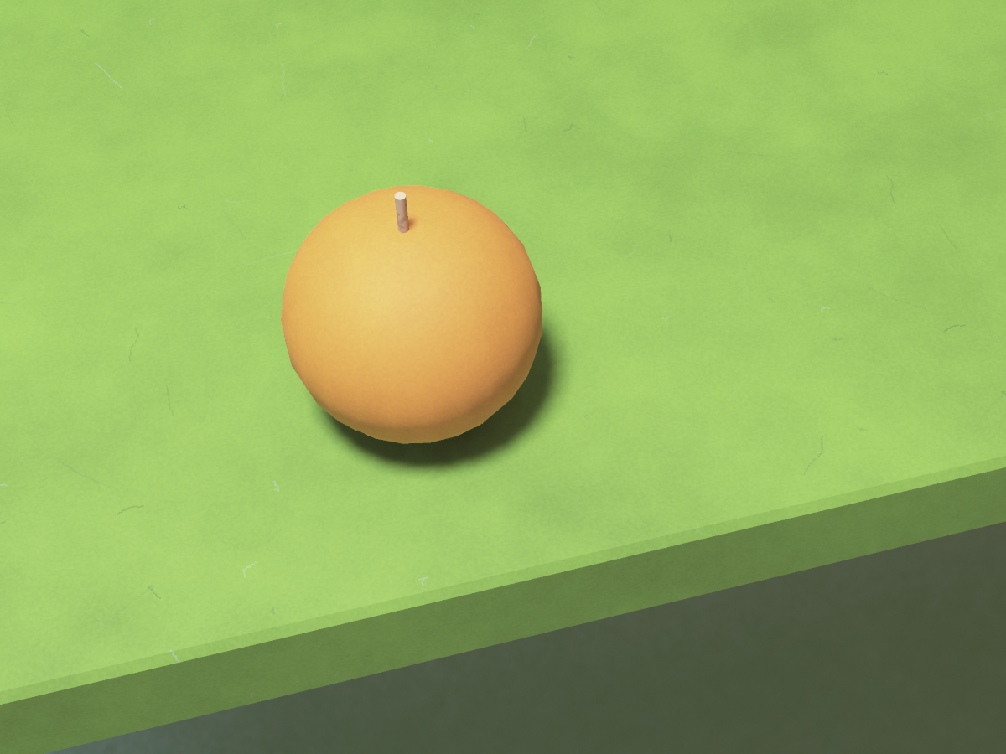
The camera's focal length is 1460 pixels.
### In terms of distance to the camera, which is greater: pixel (x=328, y=406) or pixel (x=224, y=54)?
Pixel (x=224, y=54)

### please estimate depth for pixel (x=697, y=352)
About 373 mm

### Estimate depth: pixel (x=522, y=260).
About 334 mm

### How far is pixel (x=224, y=54) away from pixel (x=488, y=344)?
About 181 mm

### Report the depth value at pixel (x=488, y=344).
About 322 mm

